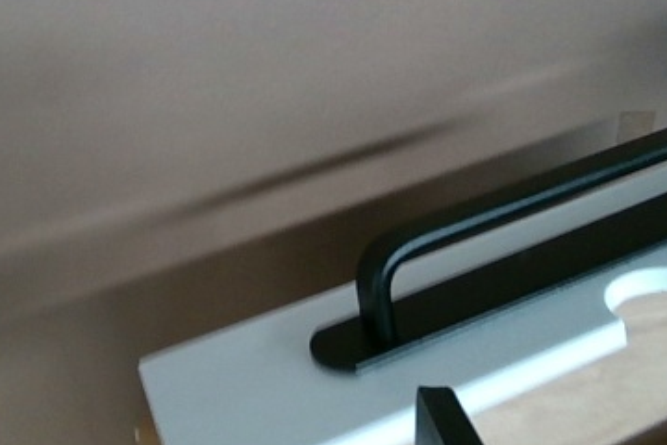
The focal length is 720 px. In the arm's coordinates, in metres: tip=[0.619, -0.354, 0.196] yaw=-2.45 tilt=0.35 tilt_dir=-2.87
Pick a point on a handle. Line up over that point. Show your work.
Handle: pixel (438, 230)
Going straight down, the gripper lands at: (99, 171)
Gap right in the picture ≈ 0.097 m
Gap up in the picture ≈ 0.008 m, after correcting for the viewing angle (in raw pixels, the point is below the landing spot)
Picture right, in the arm's axes = (cos(yaw), sin(yaw)) = (cos(-2.45), sin(-2.45)) = (-0.770, -0.638)
Picture up, in the arm's axes = (-sin(yaw), cos(yaw)) = (0.638, -0.770)
Move = gap right × picture right + gap up × picture up = 0.097 × (-0.770, -0.638) + 0.008 × (0.638, -0.770) = (-0.070, -0.068) m
Target = tip + move = (0.619, -0.354) + (-0.070, -0.068) = (0.549, -0.422) m
Length of the move = √((-0.070)² + (-0.068)²) = 0.098 m
Lined up before moving (within 0.02 m)? 0.098 ≥ 0.02, so no
